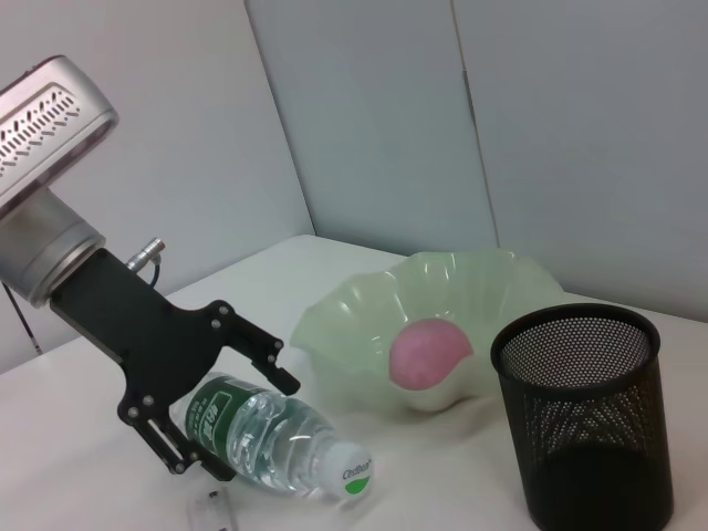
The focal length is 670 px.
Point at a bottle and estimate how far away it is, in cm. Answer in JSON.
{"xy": [272, 435], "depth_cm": 44.3}
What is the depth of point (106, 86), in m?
0.808
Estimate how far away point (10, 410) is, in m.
0.688
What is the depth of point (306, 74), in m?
0.837
